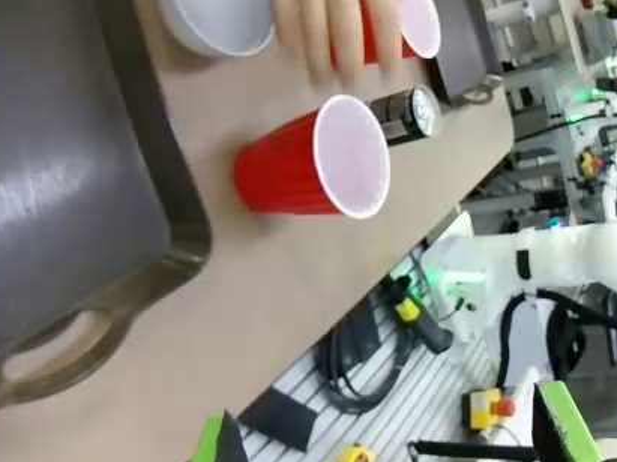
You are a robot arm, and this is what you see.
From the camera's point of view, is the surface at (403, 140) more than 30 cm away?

yes

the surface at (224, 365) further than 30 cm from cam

yes

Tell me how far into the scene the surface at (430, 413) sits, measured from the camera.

95.9 cm

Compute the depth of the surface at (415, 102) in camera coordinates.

48.6 cm

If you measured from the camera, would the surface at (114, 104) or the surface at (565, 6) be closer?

the surface at (114, 104)

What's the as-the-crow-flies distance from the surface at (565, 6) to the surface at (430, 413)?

193.5 cm

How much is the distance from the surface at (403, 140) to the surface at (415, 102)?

3.9 cm

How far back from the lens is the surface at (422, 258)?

100.5 cm

